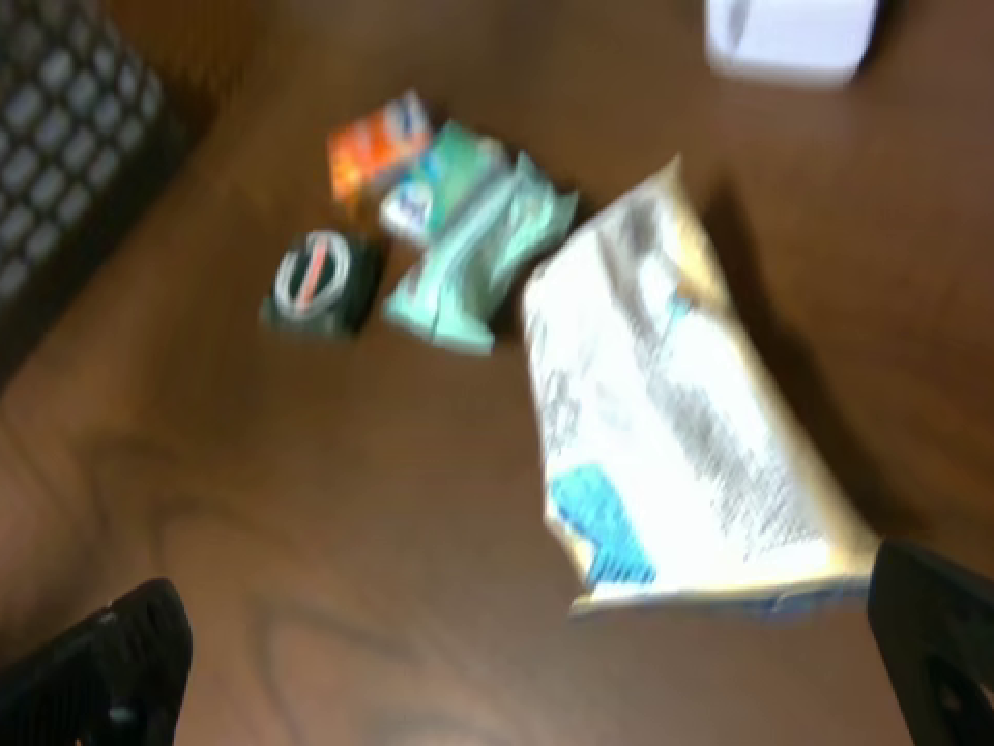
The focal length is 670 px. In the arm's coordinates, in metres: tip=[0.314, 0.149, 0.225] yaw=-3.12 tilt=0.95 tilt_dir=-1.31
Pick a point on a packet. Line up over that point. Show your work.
Packet: pixel (698, 510)
Spot straight below the gripper: (677, 684)
Gap right in the image ≈ 0.021 m
Gap up in the image ≈ 0.058 m
Image right, in the arm's axes = (cos(yaw), sin(yaw)) = (cos(-3.12), sin(-3.12)) = (-1.000, -0.022)
Image up, in the arm's axes = (-sin(yaw), cos(yaw)) = (0.022, -1.000)
Move = gap right · image right + gap up · image up = 0.021 · (-1.000, -0.022) + 0.058 · (0.022, -1.000) = (-0.020, -0.058) m
New position = tip + move = (0.314, 0.149) + (-0.020, -0.058) = (0.294, 0.091) m
Length of the move = √((-0.020)² + (-0.058)²) = 0.061 m
Already lined up (within 0.02 m)? 0.061 ≥ 0.02, so no
